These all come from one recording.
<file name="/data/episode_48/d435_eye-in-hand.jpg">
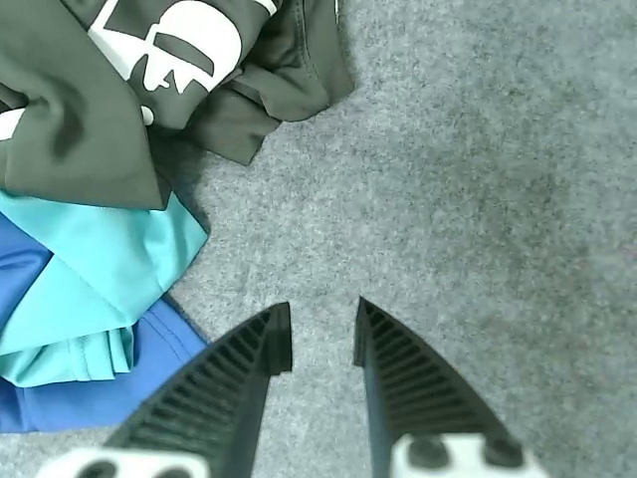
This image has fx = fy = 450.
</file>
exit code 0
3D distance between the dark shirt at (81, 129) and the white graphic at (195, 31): 65 mm
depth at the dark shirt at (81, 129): 186 mm
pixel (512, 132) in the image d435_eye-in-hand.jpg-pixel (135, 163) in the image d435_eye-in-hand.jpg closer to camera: pixel (135, 163) in the image d435_eye-in-hand.jpg
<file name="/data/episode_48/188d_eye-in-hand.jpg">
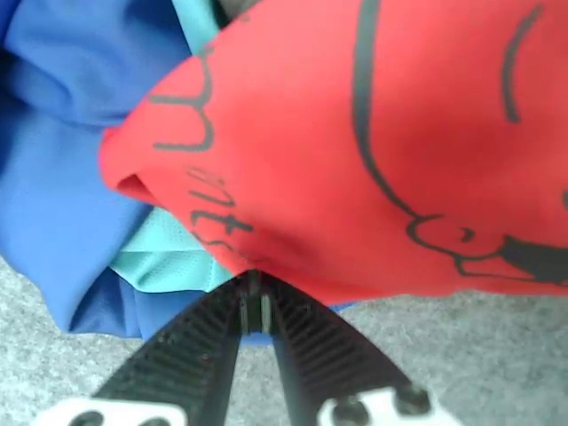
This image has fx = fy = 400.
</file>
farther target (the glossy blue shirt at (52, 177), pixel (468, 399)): pixel (468, 399)
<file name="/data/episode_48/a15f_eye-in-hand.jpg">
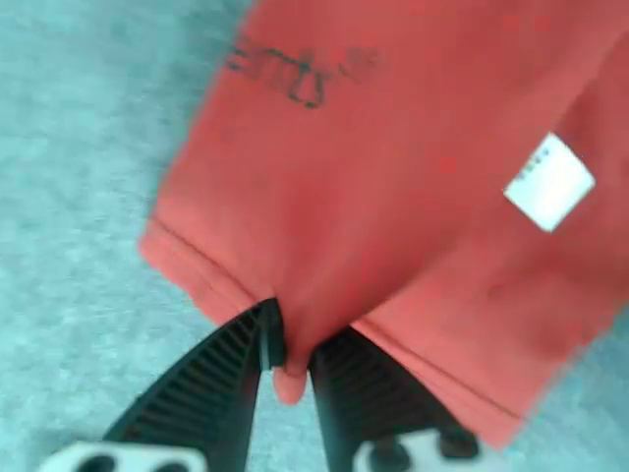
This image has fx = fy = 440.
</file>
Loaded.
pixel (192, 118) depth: 173 mm
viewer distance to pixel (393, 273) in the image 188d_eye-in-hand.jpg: 123 mm
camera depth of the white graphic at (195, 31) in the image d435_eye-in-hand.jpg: 199 mm
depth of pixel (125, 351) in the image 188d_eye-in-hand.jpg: 194 mm
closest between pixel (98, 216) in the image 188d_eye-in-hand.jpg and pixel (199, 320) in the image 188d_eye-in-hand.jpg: pixel (199, 320) in the image 188d_eye-in-hand.jpg
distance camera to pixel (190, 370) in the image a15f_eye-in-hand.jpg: 98 mm
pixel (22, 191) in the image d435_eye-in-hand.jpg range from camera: 181 mm
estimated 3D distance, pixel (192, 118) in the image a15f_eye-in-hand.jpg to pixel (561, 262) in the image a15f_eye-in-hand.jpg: 150 mm
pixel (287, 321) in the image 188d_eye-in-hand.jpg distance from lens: 104 mm
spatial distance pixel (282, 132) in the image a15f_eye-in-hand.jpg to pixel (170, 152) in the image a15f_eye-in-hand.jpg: 49 mm
